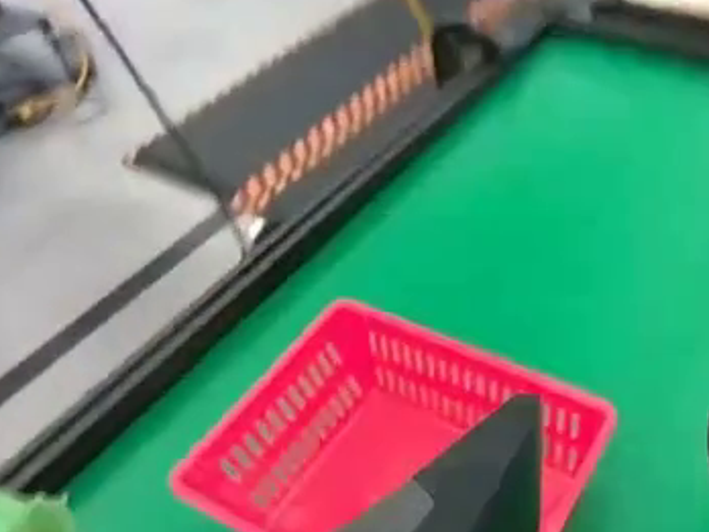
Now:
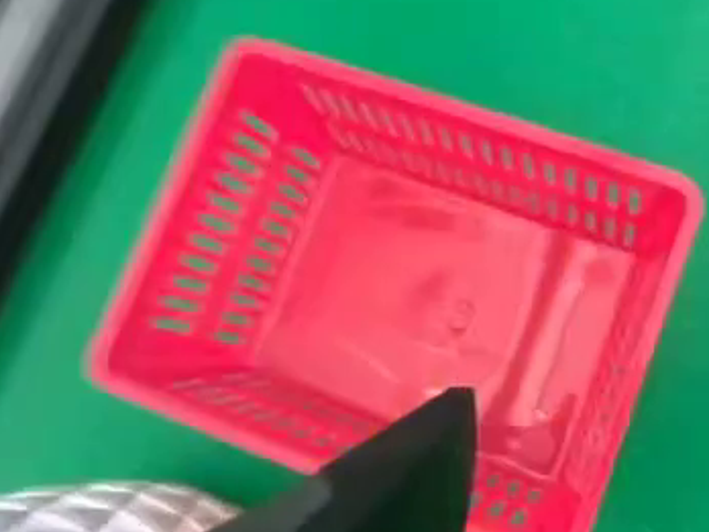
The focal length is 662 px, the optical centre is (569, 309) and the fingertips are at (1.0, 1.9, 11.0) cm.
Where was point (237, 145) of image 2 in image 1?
[317, 360]
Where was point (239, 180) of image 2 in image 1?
[309, 384]
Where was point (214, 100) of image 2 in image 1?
[315, 328]
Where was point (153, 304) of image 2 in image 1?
[226, 449]
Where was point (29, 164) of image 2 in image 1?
[179, 347]
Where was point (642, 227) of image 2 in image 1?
[580, 449]
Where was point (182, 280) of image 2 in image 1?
[249, 439]
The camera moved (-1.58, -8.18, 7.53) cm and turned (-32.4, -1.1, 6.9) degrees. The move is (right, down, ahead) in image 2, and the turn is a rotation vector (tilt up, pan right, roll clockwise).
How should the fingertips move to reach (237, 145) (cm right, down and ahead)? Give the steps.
Same point in image 1: (317, 360)
Lens distortion: small
Corrected for the turn = (317, 360) rotated by (32.4, 1.1, -6.9) degrees = (288, -5)
Parallax in y = -5 - 145 = -150 px
Pixels from centre = -5 - 309 = -314 px
Depth = (focal length · move down - pixels from centre · move ahead) / parallax = (662 · (-8.18) - (-314) · 7.53) / (-150) = (-5415.16 - (-2364.42)) / (-150) = -3050.74 / (-150) = 20.3 cm
Right of the camera ≈ -10.3 cm
Down from the camera ≈ -5.1 cm
Offset = (right, down, depth) - fingertips = (-10.3, -5.1, 20.3) - (1.0, 1.9, 11.0) = (-11.3, -7.0, 9.3) cm
Between the fingers? no
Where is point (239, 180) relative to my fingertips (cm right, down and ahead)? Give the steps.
Same point in image 1: (309, 384)
Lens distortion: small
Corrected for the turn = (309, 384) rotated by (32.4, 1.1, -6.9) degrees = (289, 24)
Parallax in y = 24 - 180 = -156 px
Pixels from centre = 24 - 309 = -285 px
Depth = (focal length · move down - pixels from centre · move ahead) / parallax = (662 · (-8.18) - (-285) · 7.53) / (-156) = (-5415.16 - (-2146.05)) / (-156) = -3269.11 / (-156) = 21.0 cm
Right of the camera ≈ -10.6 cm
Down from the camera ≈ -4.2 cm
Offset = (right, down, depth) - fingertips = (-10.6, -4.2, 21.0) - (1.0, 1.9, 11.0) = (-11.6, -6.1, 10.0) cm
Between the fingers? no
